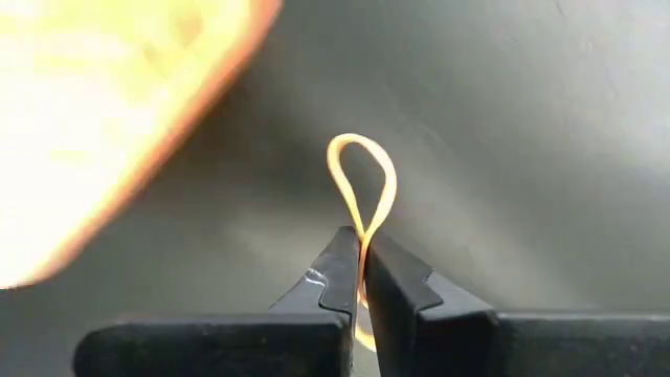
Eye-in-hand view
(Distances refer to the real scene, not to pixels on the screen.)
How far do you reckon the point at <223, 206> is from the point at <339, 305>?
Approximately 13.1 cm.
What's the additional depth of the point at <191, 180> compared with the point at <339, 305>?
I'd say 11.2 cm.
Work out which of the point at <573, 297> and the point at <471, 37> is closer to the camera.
The point at <471, 37>.
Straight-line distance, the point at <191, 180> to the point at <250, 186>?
That's roughly 3.0 cm.
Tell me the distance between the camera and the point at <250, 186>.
Somewhere near 17.8 cm.
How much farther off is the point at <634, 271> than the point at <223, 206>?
By about 4.2 cm.
